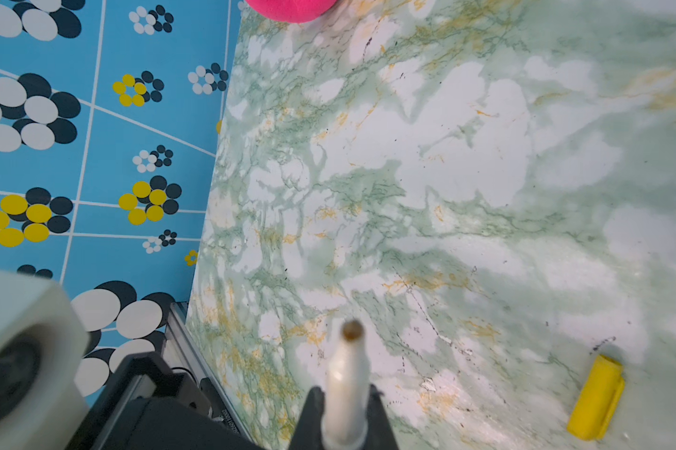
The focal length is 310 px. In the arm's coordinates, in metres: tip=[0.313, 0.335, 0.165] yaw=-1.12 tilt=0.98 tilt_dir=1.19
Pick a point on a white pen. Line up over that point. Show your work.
White pen: at (344, 424)
Going straight down, the gripper lands at: (504, 342)
Gap right in the image ≈ 0.024 m, ignoring height (the point only appears left of the landing spot because of the viewpoint)
Gap up in the image ≈ 0.006 m, ignoring height (the point only appears below the landing spot because of the viewpoint)
Image right, in the arm's axes = (cos(yaw), sin(yaw)) = (cos(-1.12), sin(-1.12)) = (0.436, -0.900)
Image up, in the arm's axes = (-sin(yaw), cos(yaw)) = (0.900, 0.436)
Move = gap right × image right + gap up × image up = 0.024 × (0.436, -0.900) + 0.006 × (0.900, 0.436) = (0.016, -0.019) m
New position = tip + move = (0.313, 0.335) + (0.016, -0.019) = (0.329, 0.316) m
Length of the move = √(0.016² + (-0.019)²) = 0.025 m
Lined up before the move (within 0.02 m)? 0.025 ≥ 0.02, so no
